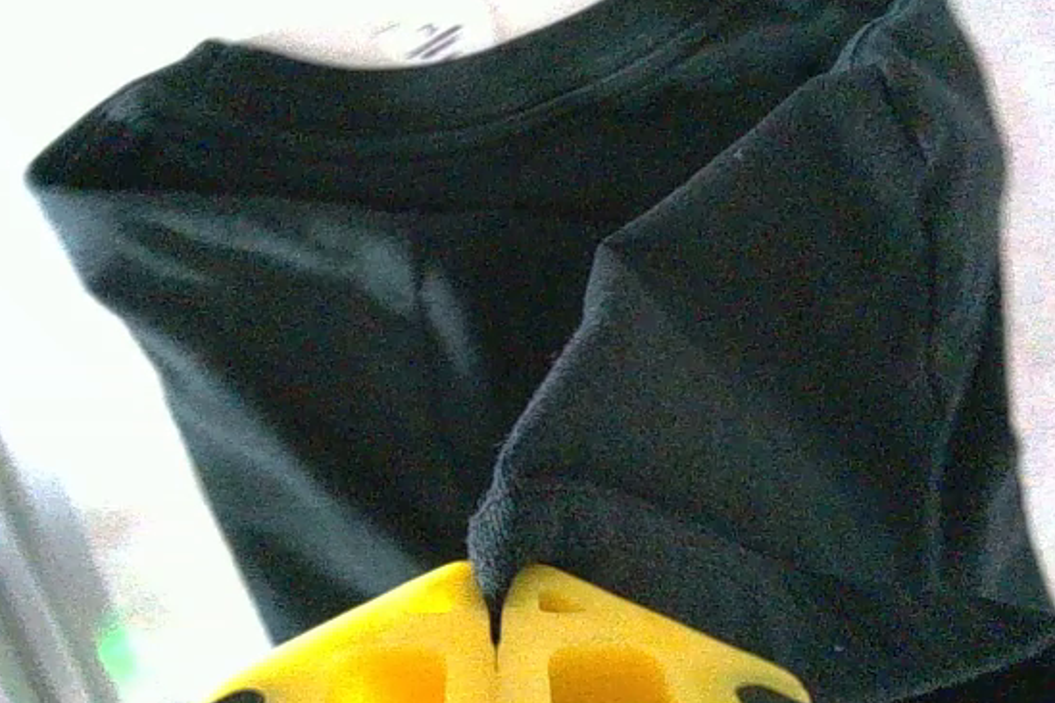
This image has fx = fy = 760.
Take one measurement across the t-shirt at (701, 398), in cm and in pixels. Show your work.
True size ≈ 25.6 cm
Edges: (214, 511), (1004, 329)
Size in pixels = √((1004 - 214)² + (511 - 329)²) = 811 px
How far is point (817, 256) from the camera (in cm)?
21.3
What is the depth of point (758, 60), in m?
0.224
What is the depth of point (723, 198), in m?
0.200
